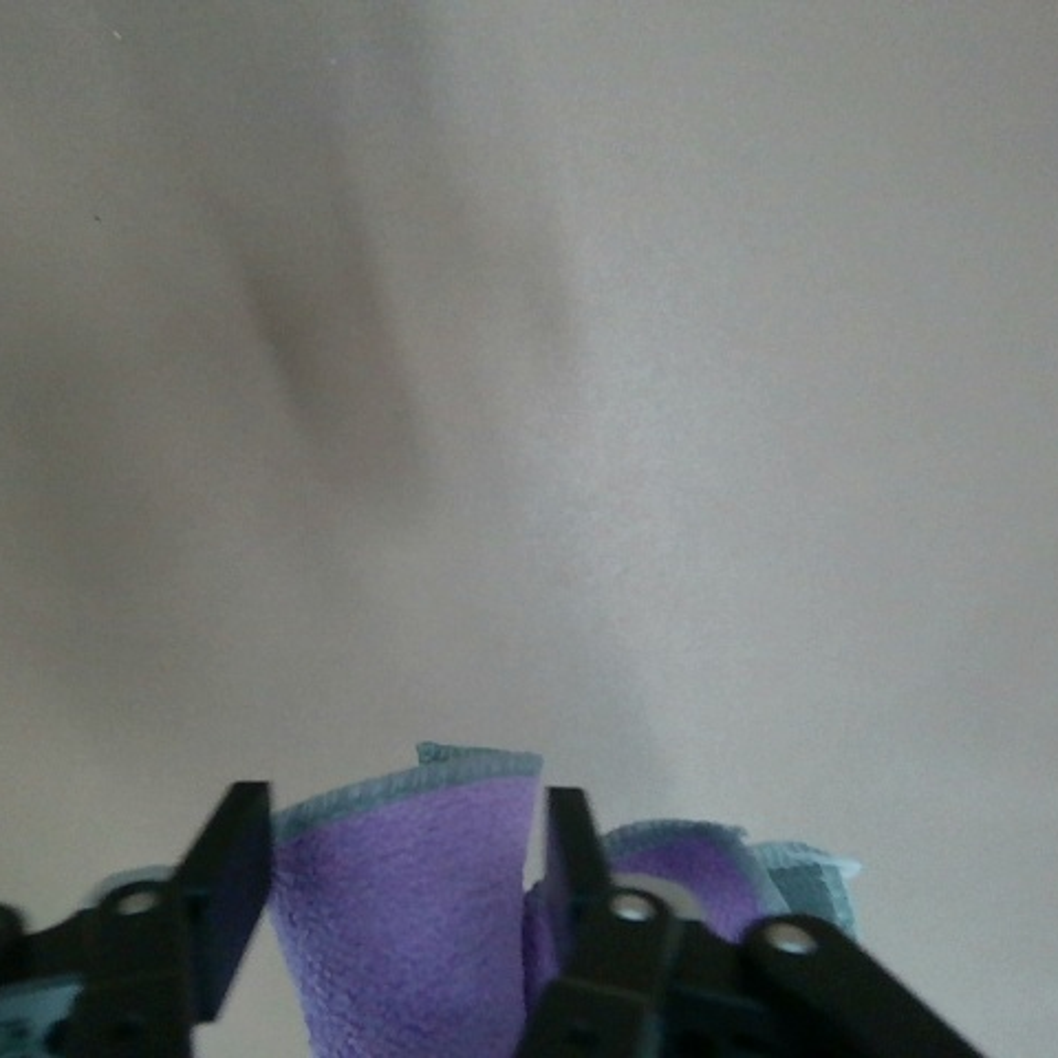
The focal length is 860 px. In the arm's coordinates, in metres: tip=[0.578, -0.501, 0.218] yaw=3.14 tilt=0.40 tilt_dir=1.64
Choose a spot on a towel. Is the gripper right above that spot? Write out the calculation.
Towel: at (411, 926)
Going straight down, the gripper lands at: (407, 861)
Error right in the picture ≈ 0.001 m
Error up in the picture ≈ 0.010 m, after correcting for the viewing angle (in raw pixels, the point is below the landing spot)
Picture right, in the arm's axes = (cos(yaw), sin(yaw)) = (cos(3.14), sin(3.14)) = (-1.000, 0.002)
Picture up, in the arm's axes = (-sin(yaw), cos(yaw)) = (-0.002, -1.000)
Move = error right * picture right + error up * picture up = 0.001 * (-1.000, 0.002) + 0.010 * (-0.002, -1.000) = (-0.001, -0.010) m
Target = tip + move = (0.578, -0.501) + (-0.001, -0.010) = (0.577, -0.511) m
Distance to move = sqrt((-0.001)^2 + (-0.010)^2) = 0.010 m
Lined up (within 0.02 m)? 0.010 < 0.02, so yes
